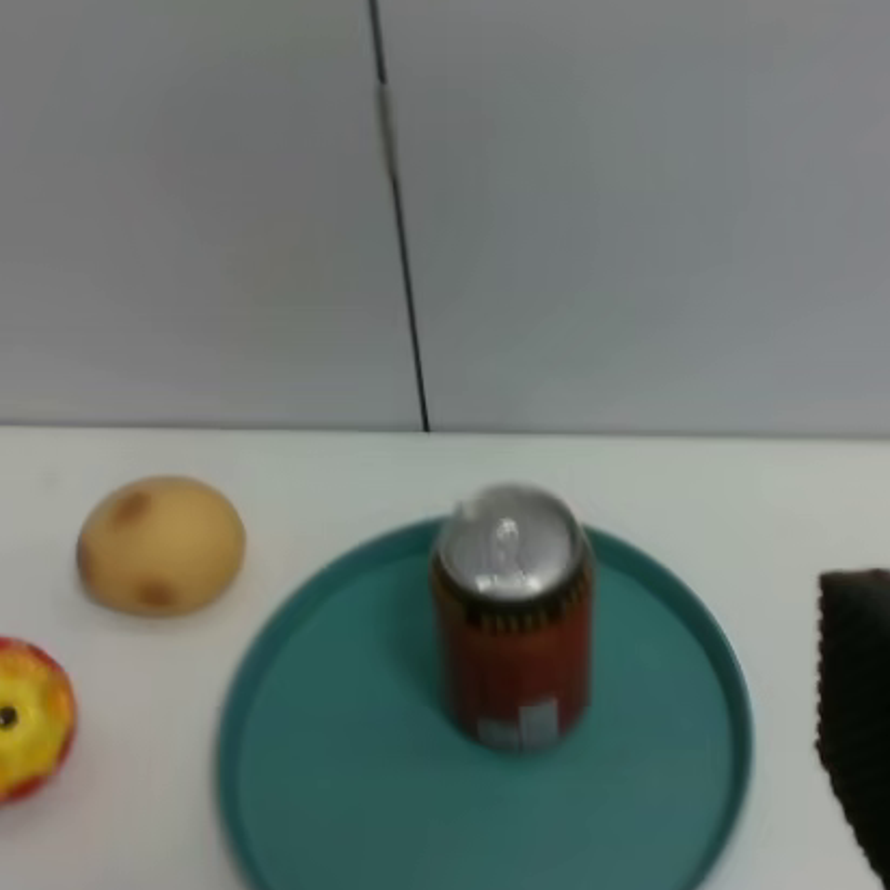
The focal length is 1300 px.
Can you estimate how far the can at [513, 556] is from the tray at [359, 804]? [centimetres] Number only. 12.8
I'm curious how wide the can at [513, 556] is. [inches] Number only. 2.2
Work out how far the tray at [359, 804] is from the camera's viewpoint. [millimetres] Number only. 507
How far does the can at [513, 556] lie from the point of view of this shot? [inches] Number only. 18.0
